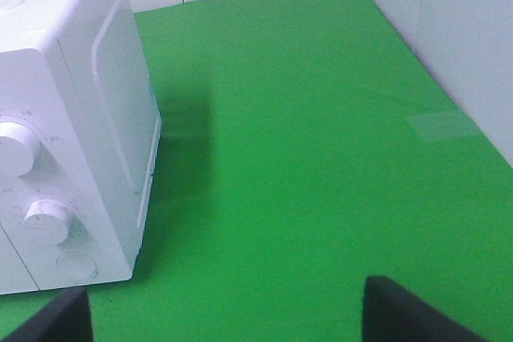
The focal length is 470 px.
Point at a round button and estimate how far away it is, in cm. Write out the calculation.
Pixel: (12, 146)
Endpoints: (0, 173), (20, 124)
Size in pixels = √((20 - 0)² + (173 - 124)²) = 53 px
Actual size ≈ 4.0 cm
Depth = focal length · actual size / size in pixels = 470 · 4.0 / 53 = 35.5 cm
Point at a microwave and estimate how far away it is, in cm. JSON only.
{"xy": [40, 117], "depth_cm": 33.7}
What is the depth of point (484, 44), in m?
0.548
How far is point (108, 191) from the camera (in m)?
0.406
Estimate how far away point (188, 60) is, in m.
0.837
